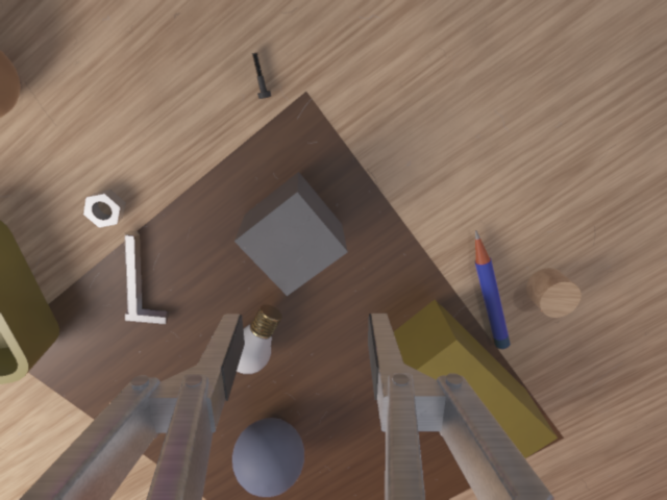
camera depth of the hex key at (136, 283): 29 cm
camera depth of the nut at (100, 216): 27 cm
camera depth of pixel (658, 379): 36 cm
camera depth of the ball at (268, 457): 31 cm
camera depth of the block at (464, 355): 27 cm
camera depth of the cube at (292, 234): 24 cm
